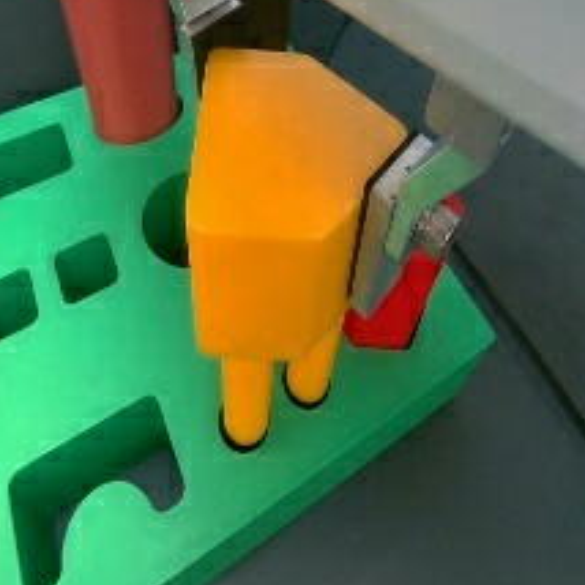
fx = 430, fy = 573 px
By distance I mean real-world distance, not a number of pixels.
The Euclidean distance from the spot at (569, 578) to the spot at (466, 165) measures 19.9 cm.
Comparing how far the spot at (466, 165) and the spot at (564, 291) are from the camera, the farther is the spot at (564, 291).
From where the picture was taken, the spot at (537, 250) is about 27.1 cm away.
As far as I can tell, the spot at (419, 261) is 16.6 cm from the camera.
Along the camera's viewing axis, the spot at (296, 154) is 11.9 cm out.
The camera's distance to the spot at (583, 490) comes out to 23.9 cm.
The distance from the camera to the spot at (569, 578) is 21.8 cm.
